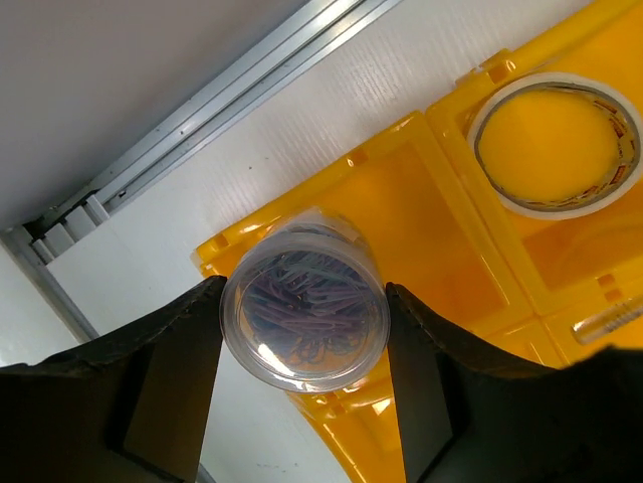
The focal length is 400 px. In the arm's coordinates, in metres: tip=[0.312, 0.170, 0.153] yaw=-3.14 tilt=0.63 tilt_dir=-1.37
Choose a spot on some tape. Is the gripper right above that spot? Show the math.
Tape: pixel (619, 111)
Where the gripper would land: (305, 289)
Error right in the image ≈ 0.157 m
Error up in the image ≈ 0.073 m
Image right, in the arm's axes = (cos(yaw), sin(yaw)) = (cos(-3.14), sin(-3.14)) = (-1.000, -0.002)
Image up, in the arm's axes = (-sin(yaw), cos(yaw)) = (0.002, -1.000)
Move = error right × image right + error up × image up = 0.157 × (-1.000, -0.002) + 0.073 × (0.002, -1.000) = (-0.157, -0.073) m
New position = tip + move = (0.312, 0.170) + (-0.157, -0.073) = (0.155, 0.097) m
Length of the move = √((-0.157)² + (-0.073)²) = 0.173 m
Lined up (within 0.02 m)? 0.173 ≥ 0.02, so no
